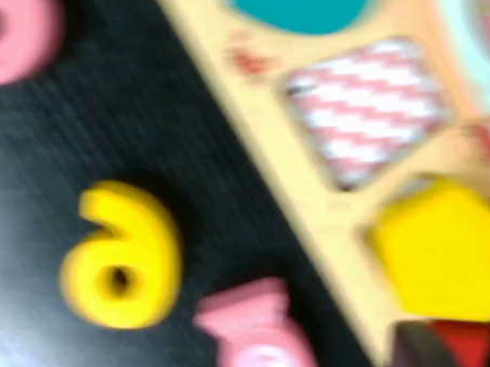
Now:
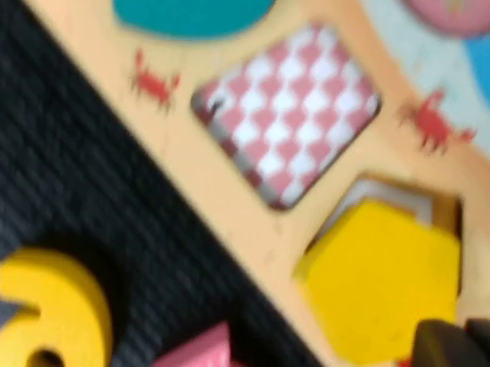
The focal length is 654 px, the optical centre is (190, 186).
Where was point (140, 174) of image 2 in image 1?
[223, 140]
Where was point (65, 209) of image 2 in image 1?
[152, 156]
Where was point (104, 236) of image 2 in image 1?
[180, 186]
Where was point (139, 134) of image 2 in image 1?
[232, 106]
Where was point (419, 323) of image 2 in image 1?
on the gripper
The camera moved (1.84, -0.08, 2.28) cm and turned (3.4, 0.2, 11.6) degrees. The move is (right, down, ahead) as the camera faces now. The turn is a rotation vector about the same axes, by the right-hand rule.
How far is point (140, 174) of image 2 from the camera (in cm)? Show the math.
Same point in image 1: (223, 140)
Lens distortion: small
Corrected for the turn = (223, 140) rotated by (-3.4, -0.2, -11.6) degrees = (215, 173)
Shift in x = 215 - 140 = 75 px
Pixels from centre = 215 - 190 = 25 px
Depth = (focal length * move right - pixels from centre * move ahead) / shift = (654 * 1.84 - 25 * 2.28) / 75 = (1203.36 - 57) / 75 = 1146.36 / 75 = 15.3 cm
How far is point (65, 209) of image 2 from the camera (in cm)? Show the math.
Same point in image 1: (152, 156)
Lens distortion: small
Corrected for the turn = (152, 156) rotated by (-3.4, -0.2, -11.6) degrees = (148, 203)
Shift in x = 148 - 65 = 83 px
Pixels from centre = 148 - 190 = -42 px
Depth = (focal length * move right - pixels from centre * move ahead) / shift = (654 * 1.84 - (-42) * 2.28) / 83 = (1203.36 - (-95.76)) / 83 = 1299.12 / 83 = 15.7 cm
